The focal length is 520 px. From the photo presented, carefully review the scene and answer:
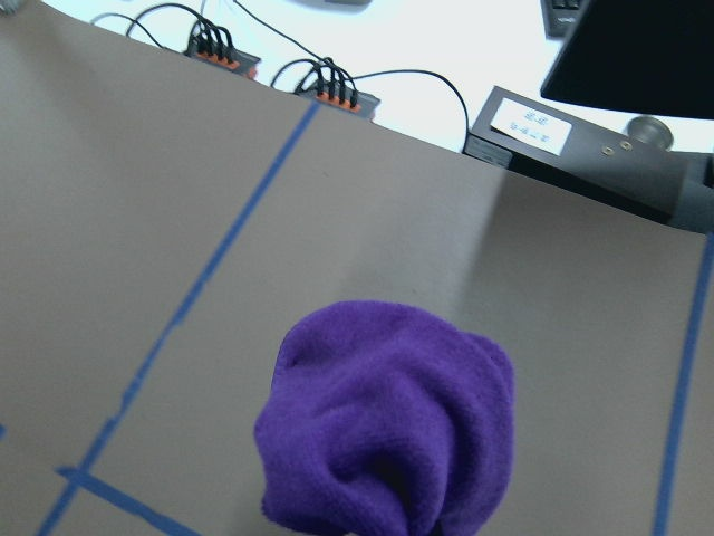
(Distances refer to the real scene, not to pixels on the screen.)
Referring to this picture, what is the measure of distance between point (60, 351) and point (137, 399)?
8.3cm

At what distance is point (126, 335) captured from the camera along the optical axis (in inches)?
17.26

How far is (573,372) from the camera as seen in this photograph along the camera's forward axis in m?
0.421

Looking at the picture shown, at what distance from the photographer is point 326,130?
538mm

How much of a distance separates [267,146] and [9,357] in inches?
11.73

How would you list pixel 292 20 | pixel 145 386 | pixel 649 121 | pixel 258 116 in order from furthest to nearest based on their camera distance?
1. pixel 292 20
2. pixel 649 121
3. pixel 258 116
4. pixel 145 386

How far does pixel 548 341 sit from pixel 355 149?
0.261 meters

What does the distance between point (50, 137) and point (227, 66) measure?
0.230m

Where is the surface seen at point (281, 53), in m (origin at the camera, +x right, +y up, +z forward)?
(-0.109, 0.302, 0.731)

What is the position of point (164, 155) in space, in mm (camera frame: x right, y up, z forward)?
(-197, 112, 525)

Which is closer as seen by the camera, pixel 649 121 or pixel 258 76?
pixel 649 121

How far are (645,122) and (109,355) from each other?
24.08 inches

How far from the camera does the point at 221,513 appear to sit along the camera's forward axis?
376mm

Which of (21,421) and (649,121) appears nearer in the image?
(21,421)

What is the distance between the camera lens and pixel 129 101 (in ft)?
1.831

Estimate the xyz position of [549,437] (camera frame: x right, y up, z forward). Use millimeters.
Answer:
(147, -132, 398)

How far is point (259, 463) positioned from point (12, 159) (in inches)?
15.83

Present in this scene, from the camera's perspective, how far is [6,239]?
481 mm

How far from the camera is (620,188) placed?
538mm

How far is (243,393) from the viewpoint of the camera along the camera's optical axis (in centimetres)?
41.5

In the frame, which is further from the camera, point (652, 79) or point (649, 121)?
point (649, 121)

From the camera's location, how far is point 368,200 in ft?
1.634

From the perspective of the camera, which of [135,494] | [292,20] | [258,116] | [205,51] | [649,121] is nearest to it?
[135,494]
